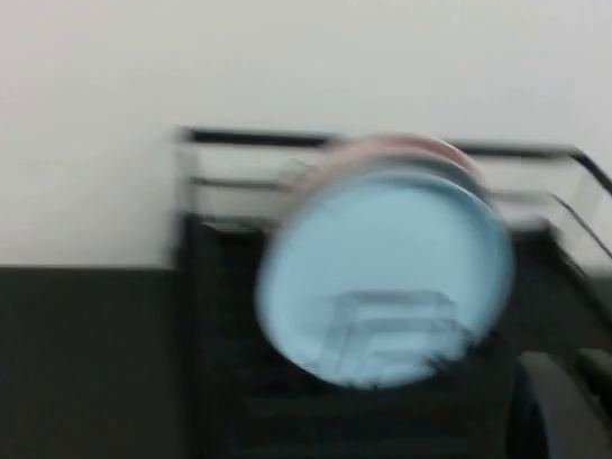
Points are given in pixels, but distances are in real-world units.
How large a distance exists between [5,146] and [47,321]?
161mm

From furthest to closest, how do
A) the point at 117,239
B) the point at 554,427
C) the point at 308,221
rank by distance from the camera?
the point at 117,239
the point at 308,221
the point at 554,427

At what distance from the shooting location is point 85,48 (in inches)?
22.26

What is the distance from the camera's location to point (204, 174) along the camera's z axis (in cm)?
67.3

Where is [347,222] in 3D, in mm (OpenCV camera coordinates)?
(34, -6, 555)

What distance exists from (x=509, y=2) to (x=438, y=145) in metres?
0.16

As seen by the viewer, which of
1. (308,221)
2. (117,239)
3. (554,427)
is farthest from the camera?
(117,239)

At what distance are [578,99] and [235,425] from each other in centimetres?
45.5

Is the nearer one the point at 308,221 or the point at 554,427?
the point at 554,427

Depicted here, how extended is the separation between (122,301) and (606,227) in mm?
539

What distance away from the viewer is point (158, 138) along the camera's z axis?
63.0 cm

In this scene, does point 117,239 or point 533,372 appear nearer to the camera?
point 533,372

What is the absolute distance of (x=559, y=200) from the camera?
2.420 feet

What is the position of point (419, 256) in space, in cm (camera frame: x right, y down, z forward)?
(9.8, 2.3, 58.6)

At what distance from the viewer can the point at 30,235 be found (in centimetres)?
66.4

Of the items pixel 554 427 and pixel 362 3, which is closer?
pixel 554 427

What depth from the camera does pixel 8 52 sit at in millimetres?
554

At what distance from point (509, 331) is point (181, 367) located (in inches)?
12.58

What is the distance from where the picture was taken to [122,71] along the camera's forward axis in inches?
22.97

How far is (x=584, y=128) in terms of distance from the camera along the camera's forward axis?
2.296 ft

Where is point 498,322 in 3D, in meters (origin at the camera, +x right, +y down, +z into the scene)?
(0.191, 0.093, 0.681)

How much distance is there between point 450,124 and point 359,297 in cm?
20.5

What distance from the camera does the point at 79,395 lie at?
1.815 ft
